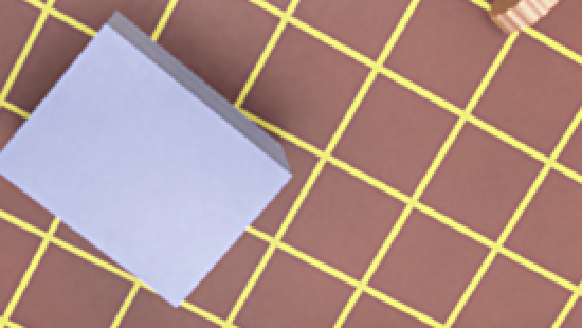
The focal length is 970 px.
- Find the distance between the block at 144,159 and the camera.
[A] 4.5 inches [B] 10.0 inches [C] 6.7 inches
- B
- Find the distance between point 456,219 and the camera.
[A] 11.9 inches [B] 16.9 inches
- A
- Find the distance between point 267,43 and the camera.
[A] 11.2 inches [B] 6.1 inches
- A
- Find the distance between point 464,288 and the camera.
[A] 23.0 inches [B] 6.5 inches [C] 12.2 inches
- C
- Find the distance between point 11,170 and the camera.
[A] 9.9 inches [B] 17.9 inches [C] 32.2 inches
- A
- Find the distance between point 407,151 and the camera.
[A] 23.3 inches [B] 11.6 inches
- B
